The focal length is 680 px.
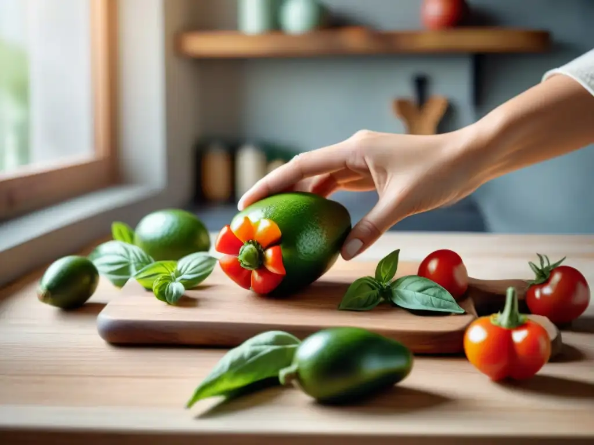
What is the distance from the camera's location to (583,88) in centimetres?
97

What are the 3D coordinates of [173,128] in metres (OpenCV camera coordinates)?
(-0.42, -0.32, 2.31)

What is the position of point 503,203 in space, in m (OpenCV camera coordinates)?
(0.85, -0.08, 2.78)

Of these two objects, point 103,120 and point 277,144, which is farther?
point 277,144

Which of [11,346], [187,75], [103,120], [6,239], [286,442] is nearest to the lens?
[286,442]

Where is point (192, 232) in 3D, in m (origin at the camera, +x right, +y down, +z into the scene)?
(-0.17, 0.02, 1.07)

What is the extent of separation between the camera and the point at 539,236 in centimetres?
148

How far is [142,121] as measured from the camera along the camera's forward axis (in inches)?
84.3

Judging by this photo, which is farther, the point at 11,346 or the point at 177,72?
the point at 177,72

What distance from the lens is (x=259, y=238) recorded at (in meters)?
0.85

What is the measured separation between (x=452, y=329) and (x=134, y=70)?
164 cm

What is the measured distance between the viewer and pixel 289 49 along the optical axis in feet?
7.99

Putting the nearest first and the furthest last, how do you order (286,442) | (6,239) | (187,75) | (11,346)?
(286,442) → (11,346) → (6,239) → (187,75)

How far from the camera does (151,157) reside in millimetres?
2170

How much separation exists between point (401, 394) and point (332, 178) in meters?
0.55

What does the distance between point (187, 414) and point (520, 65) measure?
246 centimetres

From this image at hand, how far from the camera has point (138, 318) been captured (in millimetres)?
791

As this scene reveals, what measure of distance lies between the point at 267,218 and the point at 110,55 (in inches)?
56.5

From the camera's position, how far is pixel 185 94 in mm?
2521

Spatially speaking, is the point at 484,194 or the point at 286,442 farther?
the point at 484,194

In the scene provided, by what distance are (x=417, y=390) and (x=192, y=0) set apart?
7.77 feet

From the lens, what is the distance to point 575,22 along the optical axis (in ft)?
8.70

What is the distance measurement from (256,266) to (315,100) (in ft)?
6.62
